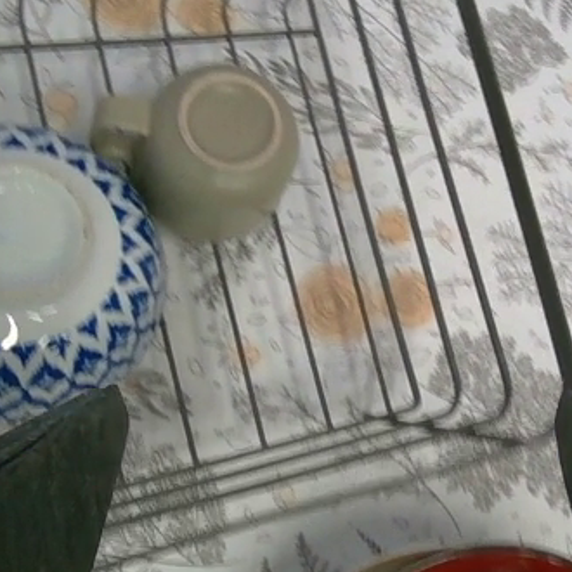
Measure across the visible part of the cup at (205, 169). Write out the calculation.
True size ~ 6.6 cm
Endpoints: (175, 78), (229, 237)
Apparent size = sqrt((229 - 175)**2 + (237 - 78)**2) = 168 px
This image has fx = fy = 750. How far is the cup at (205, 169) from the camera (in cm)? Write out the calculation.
Depth = focal length * true size / apparent size = 750 * 6.6 / 168 = 29.5 cm
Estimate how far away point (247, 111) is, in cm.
28.6
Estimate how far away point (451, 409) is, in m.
0.377
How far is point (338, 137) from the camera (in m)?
0.387
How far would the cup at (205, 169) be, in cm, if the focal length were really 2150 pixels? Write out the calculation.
Depth = focal length * true size / apparent size = 2150 * 6.6 / 168 = 84.5 cm
